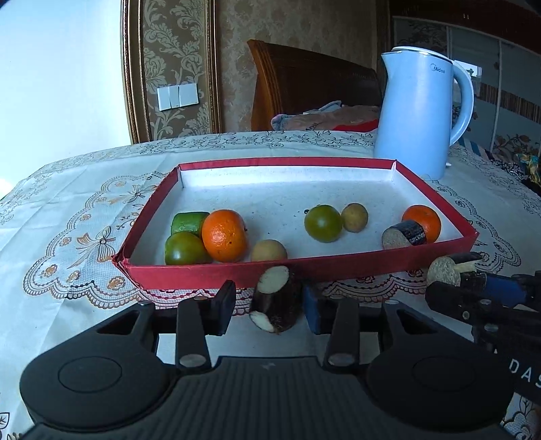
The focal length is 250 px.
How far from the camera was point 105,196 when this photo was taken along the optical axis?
0.33 m

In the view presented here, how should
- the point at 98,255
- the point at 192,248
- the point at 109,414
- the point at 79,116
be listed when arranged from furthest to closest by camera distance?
the point at 79,116 > the point at 98,255 > the point at 192,248 > the point at 109,414

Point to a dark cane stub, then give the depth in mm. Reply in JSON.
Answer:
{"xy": [276, 298], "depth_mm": 131}

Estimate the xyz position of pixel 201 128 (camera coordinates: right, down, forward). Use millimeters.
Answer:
(-277, -407, 986)

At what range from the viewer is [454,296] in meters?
0.11

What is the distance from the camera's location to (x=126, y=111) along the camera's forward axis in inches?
28.27

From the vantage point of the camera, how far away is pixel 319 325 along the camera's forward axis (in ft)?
0.33

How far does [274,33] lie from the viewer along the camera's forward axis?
3.625 ft

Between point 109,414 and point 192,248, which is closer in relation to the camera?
point 109,414

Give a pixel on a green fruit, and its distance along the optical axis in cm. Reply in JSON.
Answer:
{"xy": [184, 249], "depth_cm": 18.3}

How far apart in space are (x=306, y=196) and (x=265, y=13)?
1300mm

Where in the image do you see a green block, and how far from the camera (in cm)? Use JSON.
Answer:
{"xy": [189, 222], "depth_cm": 20.9}

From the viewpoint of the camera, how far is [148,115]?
786 millimetres

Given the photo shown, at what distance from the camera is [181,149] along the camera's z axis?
1.628ft

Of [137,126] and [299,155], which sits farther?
[137,126]

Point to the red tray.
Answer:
(298, 271)

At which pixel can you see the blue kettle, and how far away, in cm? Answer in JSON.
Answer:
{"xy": [419, 115], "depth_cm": 34.0}

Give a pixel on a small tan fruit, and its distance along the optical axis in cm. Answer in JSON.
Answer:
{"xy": [269, 250], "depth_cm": 18.7}

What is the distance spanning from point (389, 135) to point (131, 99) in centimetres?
80.2

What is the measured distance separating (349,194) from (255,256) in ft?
0.58

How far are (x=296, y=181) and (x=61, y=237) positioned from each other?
0.32 m

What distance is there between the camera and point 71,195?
1.105 ft

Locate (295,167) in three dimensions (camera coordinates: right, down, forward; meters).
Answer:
(0.037, -0.076, 0.331)
